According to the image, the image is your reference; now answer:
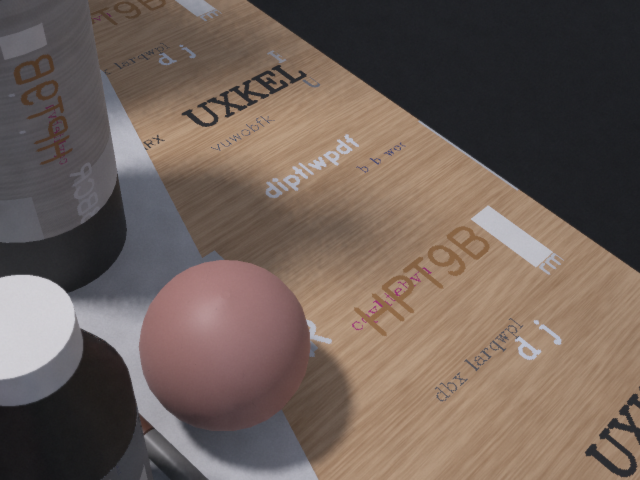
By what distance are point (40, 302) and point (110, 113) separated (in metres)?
0.257

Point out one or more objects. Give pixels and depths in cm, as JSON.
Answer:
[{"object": "ball", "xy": [224, 345], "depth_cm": 25.3}]

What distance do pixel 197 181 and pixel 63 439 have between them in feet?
0.724

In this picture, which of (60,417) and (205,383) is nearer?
(60,417)

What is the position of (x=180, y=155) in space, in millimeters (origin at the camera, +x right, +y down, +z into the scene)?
(-78, -47, 403)

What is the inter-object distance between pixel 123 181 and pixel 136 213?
0.024m

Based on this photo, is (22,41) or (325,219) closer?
(22,41)

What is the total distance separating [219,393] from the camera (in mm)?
256

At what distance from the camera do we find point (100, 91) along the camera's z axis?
0.290 metres

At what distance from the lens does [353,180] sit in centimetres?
40.3

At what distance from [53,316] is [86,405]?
0.028 m

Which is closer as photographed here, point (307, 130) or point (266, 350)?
point (266, 350)

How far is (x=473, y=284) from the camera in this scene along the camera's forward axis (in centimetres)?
36.3

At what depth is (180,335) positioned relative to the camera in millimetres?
256

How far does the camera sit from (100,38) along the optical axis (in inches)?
18.29

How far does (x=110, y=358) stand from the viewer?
20.5 centimetres

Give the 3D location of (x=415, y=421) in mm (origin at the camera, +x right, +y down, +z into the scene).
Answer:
(41, 78, 312)

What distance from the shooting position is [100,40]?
18.24 inches
